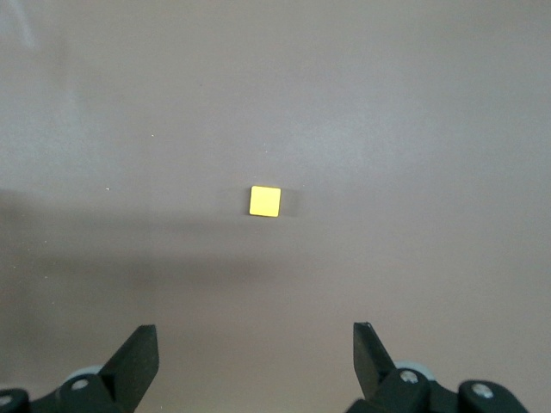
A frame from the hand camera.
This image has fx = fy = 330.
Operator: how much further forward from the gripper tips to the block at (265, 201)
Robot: 0.413 meters
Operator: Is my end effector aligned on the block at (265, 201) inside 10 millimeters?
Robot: nope
